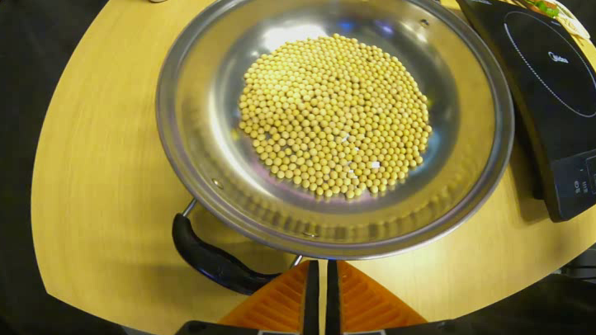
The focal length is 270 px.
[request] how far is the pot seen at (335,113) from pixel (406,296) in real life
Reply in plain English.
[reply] A string stretched from pixel (406,296) to the pot seen at (335,113) would measure 19.1 centimeters.
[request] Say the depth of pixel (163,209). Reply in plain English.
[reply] The z-distance from the camera to pixel (163,209) is 21.9 centimeters.
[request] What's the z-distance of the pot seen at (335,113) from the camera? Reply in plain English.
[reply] The distance between the lens and the pot seen at (335,113) is 21.5 centimeters.
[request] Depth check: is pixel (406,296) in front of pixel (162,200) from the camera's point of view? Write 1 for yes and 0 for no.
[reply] 1
